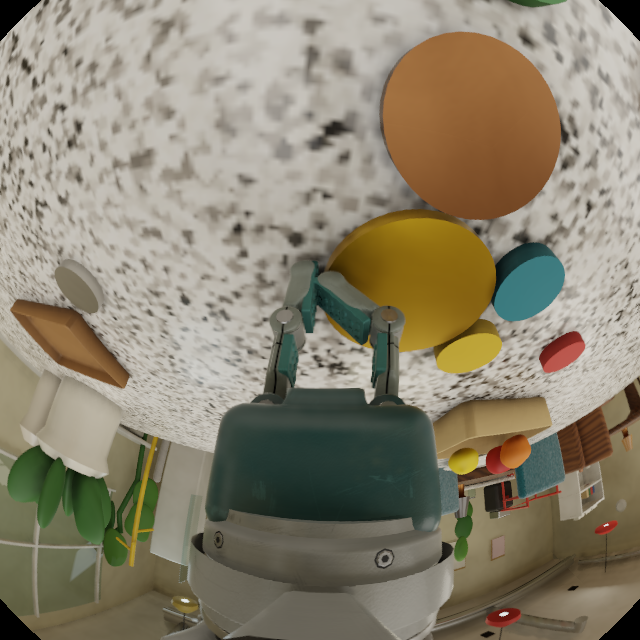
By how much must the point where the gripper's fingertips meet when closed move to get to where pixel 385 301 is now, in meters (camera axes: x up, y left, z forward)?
(-0.006, -0.028, 0.008)

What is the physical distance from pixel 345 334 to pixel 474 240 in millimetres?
88

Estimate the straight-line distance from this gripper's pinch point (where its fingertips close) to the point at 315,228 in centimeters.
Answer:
2.8

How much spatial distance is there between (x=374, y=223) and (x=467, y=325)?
3.44 inches

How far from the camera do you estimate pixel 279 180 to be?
9.2 centimetres

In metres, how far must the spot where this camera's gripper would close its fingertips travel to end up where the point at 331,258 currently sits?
0.01

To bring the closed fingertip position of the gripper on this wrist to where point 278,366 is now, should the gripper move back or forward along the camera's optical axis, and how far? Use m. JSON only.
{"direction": "back", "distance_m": 0.036}

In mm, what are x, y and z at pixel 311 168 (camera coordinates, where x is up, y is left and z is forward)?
(59, 3, 87)

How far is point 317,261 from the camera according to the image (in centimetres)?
12.2

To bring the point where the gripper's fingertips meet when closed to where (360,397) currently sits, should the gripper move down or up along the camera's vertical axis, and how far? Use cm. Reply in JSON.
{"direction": "down", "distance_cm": 3.6}

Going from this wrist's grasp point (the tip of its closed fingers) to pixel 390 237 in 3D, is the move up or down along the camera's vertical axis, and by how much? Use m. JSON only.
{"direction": "up", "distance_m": 0.019}

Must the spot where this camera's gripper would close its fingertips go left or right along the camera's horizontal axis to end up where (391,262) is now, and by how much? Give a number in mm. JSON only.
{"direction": "right", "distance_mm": 26}

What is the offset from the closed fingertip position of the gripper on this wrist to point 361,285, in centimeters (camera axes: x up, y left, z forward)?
(0.1, -1.4, 0.1)

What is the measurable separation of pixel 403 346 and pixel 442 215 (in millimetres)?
87

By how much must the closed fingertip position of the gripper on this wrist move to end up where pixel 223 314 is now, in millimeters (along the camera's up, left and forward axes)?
(-12, 68, 39)

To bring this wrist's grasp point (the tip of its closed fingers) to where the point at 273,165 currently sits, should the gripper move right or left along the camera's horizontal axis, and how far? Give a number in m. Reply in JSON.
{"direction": "left", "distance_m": 0.024}

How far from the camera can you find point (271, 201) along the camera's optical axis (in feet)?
0.33

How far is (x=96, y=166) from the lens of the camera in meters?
0.08

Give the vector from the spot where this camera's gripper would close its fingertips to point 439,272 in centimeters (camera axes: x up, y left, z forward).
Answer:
(0.7, -5.1, -0.9)

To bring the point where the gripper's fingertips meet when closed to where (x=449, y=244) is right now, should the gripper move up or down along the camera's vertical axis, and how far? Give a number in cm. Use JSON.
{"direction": "up", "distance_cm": 1.7}
